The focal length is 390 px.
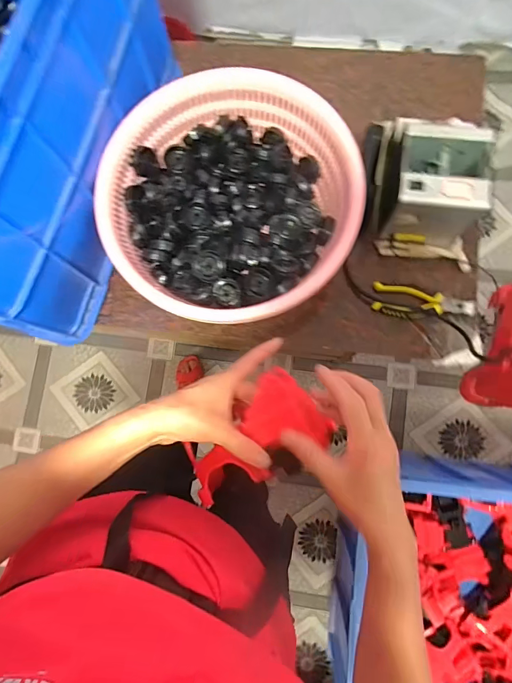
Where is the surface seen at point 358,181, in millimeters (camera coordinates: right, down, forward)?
(148, -232, 571)

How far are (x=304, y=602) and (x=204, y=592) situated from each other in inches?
42.82

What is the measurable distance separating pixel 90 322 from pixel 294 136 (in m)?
0.48

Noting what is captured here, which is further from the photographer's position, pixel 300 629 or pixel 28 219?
pixel 300 629

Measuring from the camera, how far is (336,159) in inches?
24.23

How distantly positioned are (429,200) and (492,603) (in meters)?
0.78

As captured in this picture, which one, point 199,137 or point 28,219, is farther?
point 199,137

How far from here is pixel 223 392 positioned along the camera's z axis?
39.6 centimetres

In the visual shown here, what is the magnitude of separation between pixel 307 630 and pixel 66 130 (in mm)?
1423

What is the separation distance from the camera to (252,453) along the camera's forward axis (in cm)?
37.5

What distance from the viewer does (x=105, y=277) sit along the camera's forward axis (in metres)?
0.71

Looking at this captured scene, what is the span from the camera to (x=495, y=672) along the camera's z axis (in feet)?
2.52

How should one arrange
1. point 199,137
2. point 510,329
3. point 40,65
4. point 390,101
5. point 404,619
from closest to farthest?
point 404,619
point 40,65
point 199,137
point 390,101
point 510,329

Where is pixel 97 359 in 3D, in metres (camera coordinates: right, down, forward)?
(-0.556, 0.063, 1.378)

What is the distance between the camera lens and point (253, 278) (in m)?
0.60

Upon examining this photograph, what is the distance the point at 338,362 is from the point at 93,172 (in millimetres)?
915

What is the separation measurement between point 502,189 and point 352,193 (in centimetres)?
100.9

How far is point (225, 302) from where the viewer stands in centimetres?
61.5

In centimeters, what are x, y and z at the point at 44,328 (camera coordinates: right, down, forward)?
(-32.3, -2.0, 59.9)

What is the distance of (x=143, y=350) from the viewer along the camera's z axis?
135.6cm

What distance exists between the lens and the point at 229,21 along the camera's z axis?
1419 millimetres

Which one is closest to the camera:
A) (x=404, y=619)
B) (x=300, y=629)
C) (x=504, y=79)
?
(x=404, y=619)

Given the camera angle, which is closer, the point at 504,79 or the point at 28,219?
the point at 28,219
